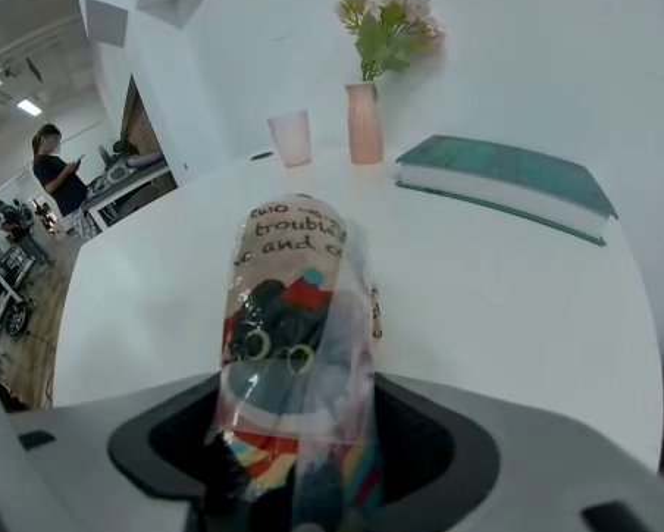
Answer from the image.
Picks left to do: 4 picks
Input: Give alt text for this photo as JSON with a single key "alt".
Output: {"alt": "A gripper holding a plastic-wrapped item with a cartoon design near a white table with a cup, a flower vase and a book"}
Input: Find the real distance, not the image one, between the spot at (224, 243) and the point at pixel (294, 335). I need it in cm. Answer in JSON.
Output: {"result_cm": 18.9}
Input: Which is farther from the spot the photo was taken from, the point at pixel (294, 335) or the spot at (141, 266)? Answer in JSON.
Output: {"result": "spot at (141, 266)"}
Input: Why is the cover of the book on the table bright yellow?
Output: It isn't yellow; the cover is green.
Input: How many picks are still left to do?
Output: 4 picks
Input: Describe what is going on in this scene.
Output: A gripper holds a colourful item in clear plastic wrapping in front of a white table. On the table are a vase with flowers, a pale cup and a thick book with a green cover. In the background on the left, someone in a dark top stands looking at a handheld device in a larger room.
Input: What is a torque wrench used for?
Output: It tightens a bolt or nut to a set amount of turning force.
